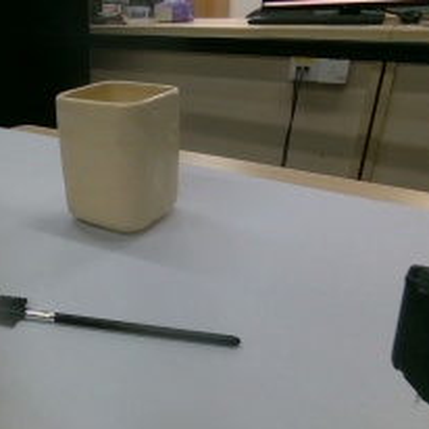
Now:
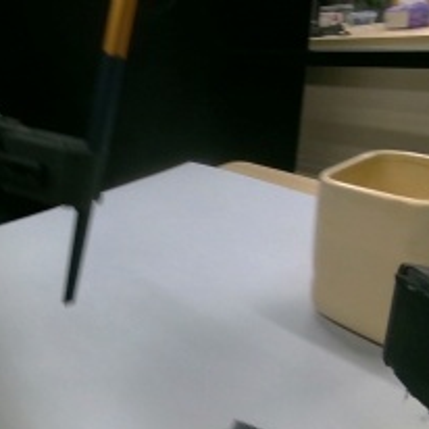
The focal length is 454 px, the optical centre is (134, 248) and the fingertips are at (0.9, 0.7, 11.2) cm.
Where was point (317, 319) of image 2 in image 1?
[75, 224]
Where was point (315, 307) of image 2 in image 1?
[73, 215]
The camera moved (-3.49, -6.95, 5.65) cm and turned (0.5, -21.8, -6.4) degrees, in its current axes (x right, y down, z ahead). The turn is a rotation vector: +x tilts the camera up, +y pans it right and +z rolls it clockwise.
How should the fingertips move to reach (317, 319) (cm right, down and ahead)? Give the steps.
In image 1: (75, 224)
Lens distortion: small
Corrected for the turn = (75, 224) rotated by (-0.5, 21.8, 6.4) degrees = (253, 231)
Shift in y = 231 − 319 = -88 px
Pixels from centre = 231 − 248 = -17 px
Depth = (focal length × move down − pixels from centre × move ahead) / shift = (454 × (-6.95) − (-17) × 5.65) / (-88) = (-3155.3 − (-96.05)) / (-88) = -3059.25 / (-88) = 34.8 cm
Right of the camera = (x − centre x) × depth / focal length = (317 − 134) × 34.8 / 454 = 14.0 cm
Down from the camera = (y − centre y) × depth / focal length = (319 − 248) × 34.8 / 454 = 5.4 cm
Offset = (right, down, depth) − fingertips = (14.0, 5.4, 34.8) − (0.9, 0.7, 11.2) = (13.1, 4.7, 23.6) cm
Between the fingers? no
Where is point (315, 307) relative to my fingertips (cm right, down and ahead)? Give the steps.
In image 1: (73, 215)
Lens distortion: small
Corrected for the turn = (73, 215) rotated by (-0.5, 21.8, 6.4) degrees = (252, 221)
Shift in y = 221 − 307 = -86 px
Pixels from centre = 221 − 248 = -27 px
Depth = (focal length × move down − pixels from centre × move ahead) / shift = (454 × (-6.95) − (-27) × 5.65) / (-86) = (-3155.3 − (-152.55)) / (-86) = -3002.75 / (-86) = 34.9 cm
Right of the camera = (x − centre x) × depth / focal length = (315 − 134) × 34.9 / 454 = 13.9 cm
Down from the camera = (y − centre y) × depth / focal length = (307 − 248) × 34.9 / 454 = 4.5 cm
Offset = (right, down, depth) − fingertips = (13.9, 4.5, 34.9) − (0.9, 0.7, 11.2) = (13.0, 3.8, 23.7) cm
Between the fingers? no
